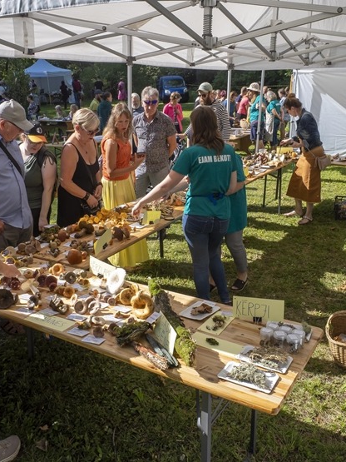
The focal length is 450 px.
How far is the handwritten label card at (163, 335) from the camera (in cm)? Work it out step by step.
Edge pixels: (160, 311), (173, 354)
Real span ≈ 21.0 cm
Span in pixels = sqrt((173 - 160)^2 + (354 - 311)^2) = 45 px
Depth = focal length * real span / span in pixels = 450 * 21.0 / 45 = 210.0 cm
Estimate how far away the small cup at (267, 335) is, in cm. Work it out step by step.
Edge pixels: (264, 326), (264, 345)
Real span ≈ 9.3 cm
Span in pixels = 345 - 326 = 19 px
Depth = focal length * real span / span in pixels = 450 * 9.3 / 19 = 220.3 cm
